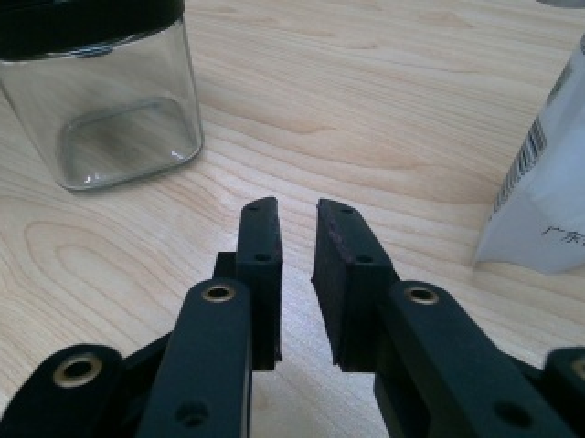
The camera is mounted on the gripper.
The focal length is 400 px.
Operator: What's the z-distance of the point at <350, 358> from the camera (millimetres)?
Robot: 80 mm
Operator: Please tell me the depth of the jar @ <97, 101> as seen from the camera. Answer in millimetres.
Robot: 142 mm
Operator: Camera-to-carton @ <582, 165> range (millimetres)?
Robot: 120 mm
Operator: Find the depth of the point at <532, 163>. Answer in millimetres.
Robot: 132 mm
